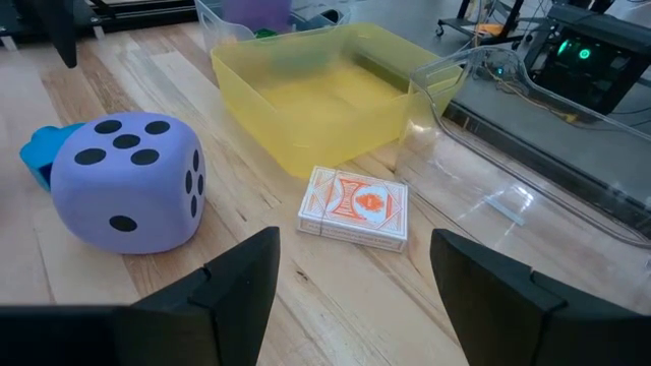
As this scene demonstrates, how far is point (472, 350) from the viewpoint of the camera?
8.3 cm

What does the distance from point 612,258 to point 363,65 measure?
392 millimetres

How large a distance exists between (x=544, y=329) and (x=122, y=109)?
0.44 meters

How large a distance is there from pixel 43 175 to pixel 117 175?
0.12m

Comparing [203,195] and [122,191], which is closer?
[122,191]

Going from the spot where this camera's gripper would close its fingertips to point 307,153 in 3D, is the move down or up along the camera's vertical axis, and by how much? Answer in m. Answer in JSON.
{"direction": "up", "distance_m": 0.046}

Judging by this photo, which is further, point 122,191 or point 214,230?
point 214,230

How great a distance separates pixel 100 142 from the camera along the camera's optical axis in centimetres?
21.8

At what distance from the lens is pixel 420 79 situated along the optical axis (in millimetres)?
307

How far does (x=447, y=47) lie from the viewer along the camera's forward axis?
3043 millimetres

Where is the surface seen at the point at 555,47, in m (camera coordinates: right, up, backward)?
(1.639, 0.972, -2.344)

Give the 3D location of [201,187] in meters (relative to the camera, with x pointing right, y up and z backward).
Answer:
(-0.101, -0.003, -0.269)

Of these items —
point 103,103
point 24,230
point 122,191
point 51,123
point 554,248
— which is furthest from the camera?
point 103,103

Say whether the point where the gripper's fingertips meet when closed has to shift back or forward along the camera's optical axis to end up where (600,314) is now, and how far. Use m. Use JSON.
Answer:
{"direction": "back", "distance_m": 0.053}

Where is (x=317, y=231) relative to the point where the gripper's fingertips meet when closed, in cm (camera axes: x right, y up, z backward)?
(-1.7, -2.1, -17.0)

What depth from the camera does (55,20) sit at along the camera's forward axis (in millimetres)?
250

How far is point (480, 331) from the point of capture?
3.10 inches

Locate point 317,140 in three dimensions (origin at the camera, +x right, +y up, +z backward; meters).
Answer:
(-0.007, 0.038, -0.295)

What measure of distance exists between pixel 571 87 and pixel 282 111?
2671 millimetres

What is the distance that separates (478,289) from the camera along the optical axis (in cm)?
7.9

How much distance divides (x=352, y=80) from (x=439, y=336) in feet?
1.22

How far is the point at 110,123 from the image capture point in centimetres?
23.5

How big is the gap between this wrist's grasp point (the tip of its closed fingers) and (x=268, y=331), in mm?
145

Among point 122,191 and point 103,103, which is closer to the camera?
point 122,191

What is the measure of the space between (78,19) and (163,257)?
0.45 m

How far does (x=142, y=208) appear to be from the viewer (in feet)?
0.70

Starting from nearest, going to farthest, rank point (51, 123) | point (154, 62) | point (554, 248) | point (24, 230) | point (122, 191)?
point (122, 191) → point (24, 230) → point (554, 248) → point (51, 123) → point (154, 62)
